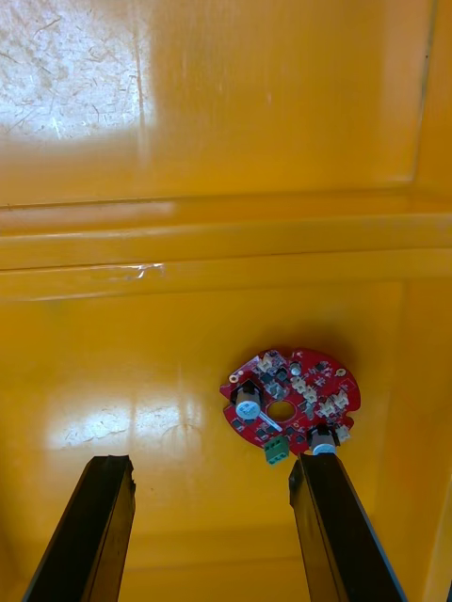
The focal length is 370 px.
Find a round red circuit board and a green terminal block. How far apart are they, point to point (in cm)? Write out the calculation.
Round red circuit board: at (314, 388), depth ≈ 24.2 cm
Green terminal block: at (275, 450), depth ≈ 25.6 cm
Offset in the image plane ≈ 5.3 cm
Depth offset = 25.6 - 24.2 = 1.4 cm
Straight-line distance = sqrt(offset in the image plane^2 + depth offset^2) = sqrt(5.3^2 + 1.4^2) = 5.5 cm
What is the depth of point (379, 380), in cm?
25.9
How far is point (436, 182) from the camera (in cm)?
19.6
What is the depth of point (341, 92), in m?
0.197
